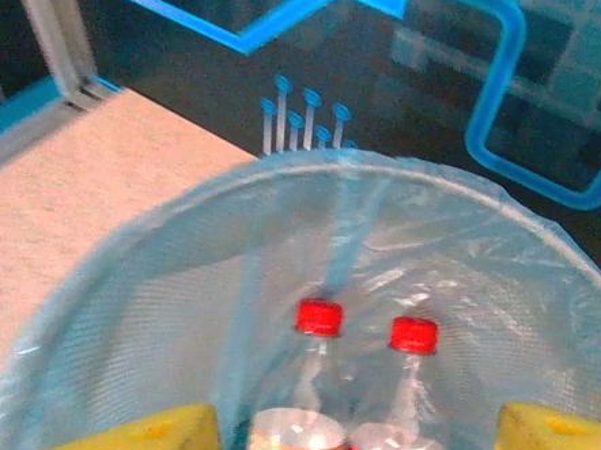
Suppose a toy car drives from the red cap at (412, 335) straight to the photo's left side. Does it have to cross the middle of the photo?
Yes
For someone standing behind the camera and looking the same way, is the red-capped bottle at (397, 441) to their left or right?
Right
